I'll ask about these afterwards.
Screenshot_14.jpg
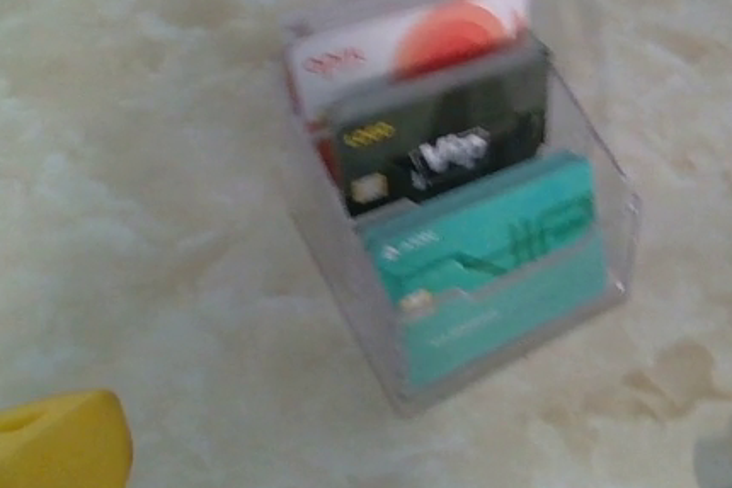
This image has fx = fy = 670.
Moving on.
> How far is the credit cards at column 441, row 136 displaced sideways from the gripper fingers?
0.7 cm to the left.
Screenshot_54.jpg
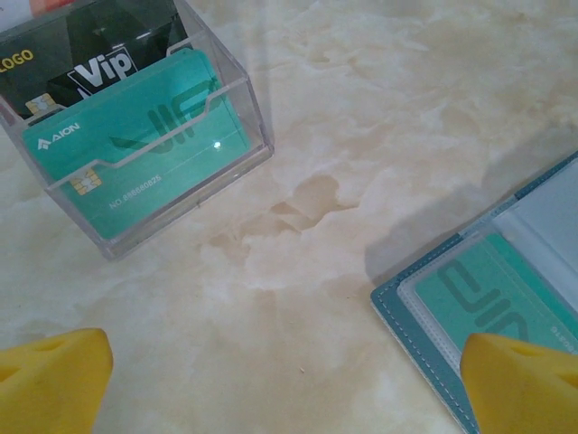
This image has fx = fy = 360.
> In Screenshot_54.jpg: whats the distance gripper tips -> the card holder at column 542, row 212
16.1 cm.
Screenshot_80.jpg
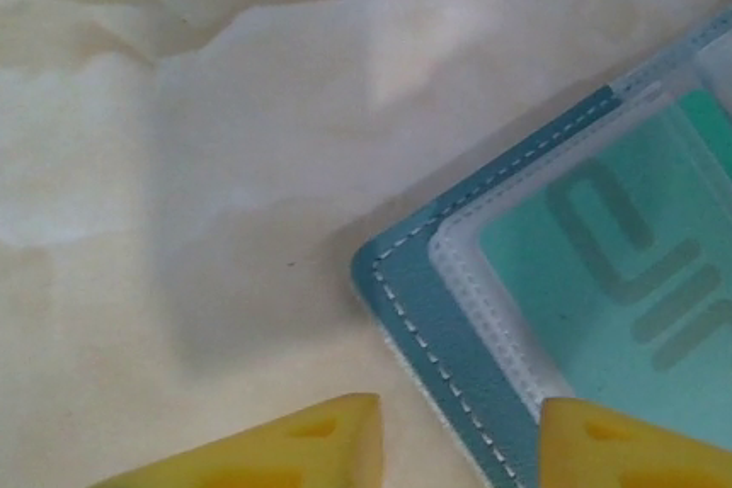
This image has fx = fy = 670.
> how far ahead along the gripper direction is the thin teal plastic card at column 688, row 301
2.3 cm.
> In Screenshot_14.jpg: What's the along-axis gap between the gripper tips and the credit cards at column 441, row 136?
15.1 cm.
